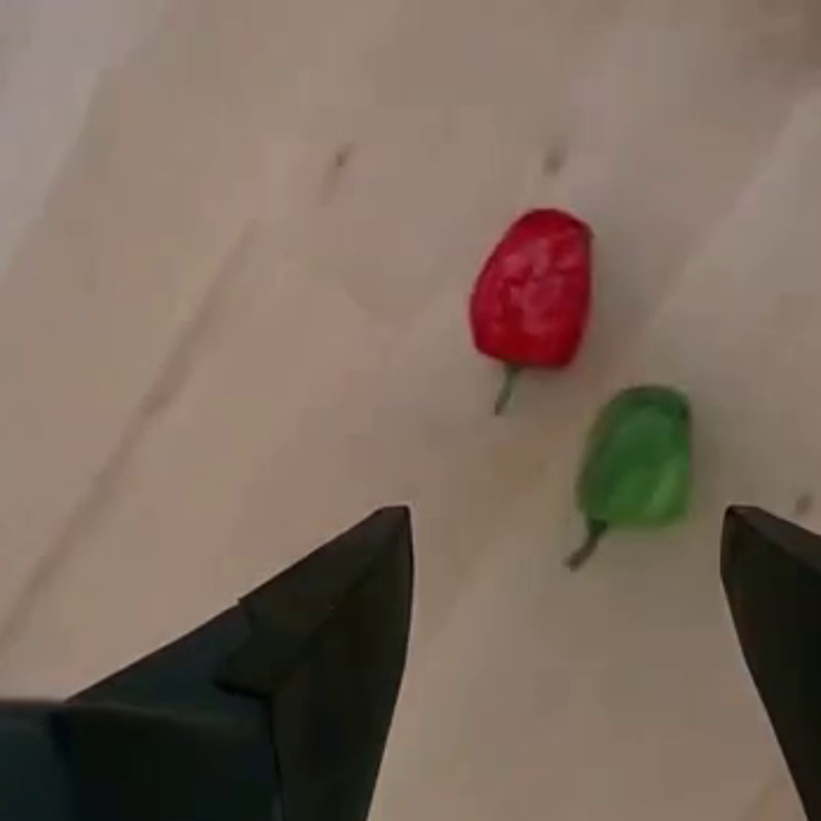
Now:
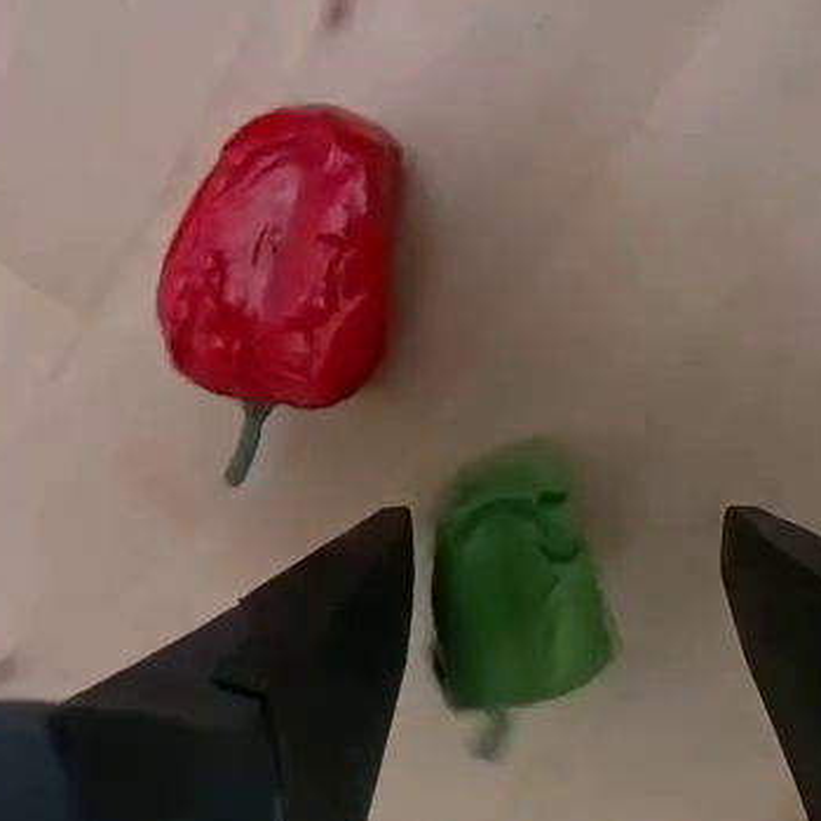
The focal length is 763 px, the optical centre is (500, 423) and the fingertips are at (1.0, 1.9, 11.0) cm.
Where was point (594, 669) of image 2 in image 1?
[670, 519]
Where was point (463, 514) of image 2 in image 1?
[629, 409]
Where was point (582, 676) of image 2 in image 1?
[661, 521]
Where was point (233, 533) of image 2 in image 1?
[482, 449]
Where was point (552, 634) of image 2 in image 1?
[656, 485]
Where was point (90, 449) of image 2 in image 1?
[400, 402]
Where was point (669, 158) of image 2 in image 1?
[739, 238]
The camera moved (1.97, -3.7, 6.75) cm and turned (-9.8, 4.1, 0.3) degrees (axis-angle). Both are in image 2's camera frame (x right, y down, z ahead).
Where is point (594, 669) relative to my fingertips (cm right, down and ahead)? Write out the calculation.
In image 1: (670, 519)
Lens distortion: small
Without the rotation = (670, 519) rotated by (9.8, -4.1, -0.3) degrees = (613, 387)
Disparity in y = 387 - 669 = -282 px
Pixels from centre = 387 - 423 = -36 px
Depth = (focal length * move down - pixels from centre * move ahead) / disparity = (763 * (-3.7) - (-36) * 6.75) / (-282) = (-2823.1 - (-243)) / (-282) = -2580.1 / (-282) = 9.1 cm
Right of the camera = (x - centre x) * depth / focal length = (594 - 500) * 9.1 / 763 = 1.1 cm
Down from the camera = (y - centre y) * depth / focal length = (669 - 423) * 9.1 / 763 = 2.9 cm
Offset = (right, down, depth) - fingertips = (1.1, 2.9, 9.1) - (1.0, 1.9, 11.0) = (0.1, 1.0, -1.9) cm
Between the fingers? yes
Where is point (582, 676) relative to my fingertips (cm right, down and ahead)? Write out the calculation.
In image 1: (661, 521)
Lens distortion: small
Without the rotation = (661, 521) rotated by (9.8, -4.1, -0.3) degrees = (604, 389)
Disparity in y = 389 - 676 = -287 px
Pixels from centre = 389 - 423 = -34 px
Depth = (focal length * move down - pixels from centre * move ahead) / disparity = (763 * (-3.7) - (-34) * 6.75) / (-287) = (-2823.1 - (-229.5)) / (-287) = -2593.6 / (-287) = 9.0 cm
Right of the camera = (x - centre x) * depth / focal length = (582 - 500) * 9.0 / 763 = 1.0 cm
Down from the camera = (y - centre y) * depth / focal length = (676 - 423) * 9.0 / 763 = 3.0 cm
Offset = (right, down, depth) - fingertips = (1.0, 3.0, 9.0) - (1.0, 1.9, 11.0) = (0.0, 1.1, -2.0) cm
Between the fingers? yes
